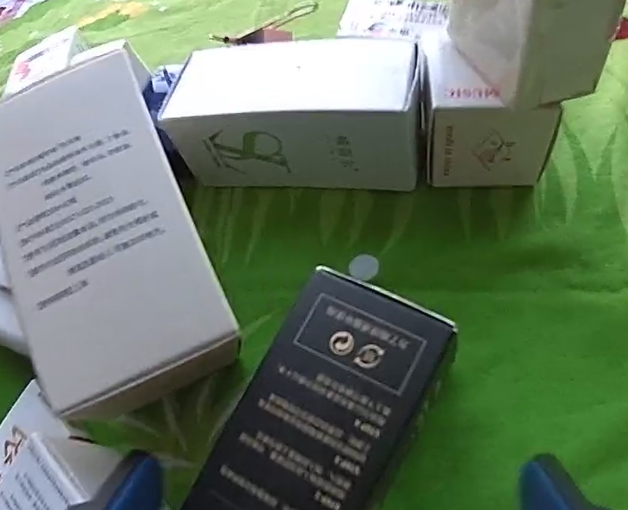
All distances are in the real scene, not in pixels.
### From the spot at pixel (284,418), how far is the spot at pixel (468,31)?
121 mm or so.

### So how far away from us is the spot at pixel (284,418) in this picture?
Approximately 104 mm.

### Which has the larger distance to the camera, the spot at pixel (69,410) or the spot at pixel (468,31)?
The more distant is the spot at pixel (468,31).

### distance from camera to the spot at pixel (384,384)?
I'd say 103 mm.

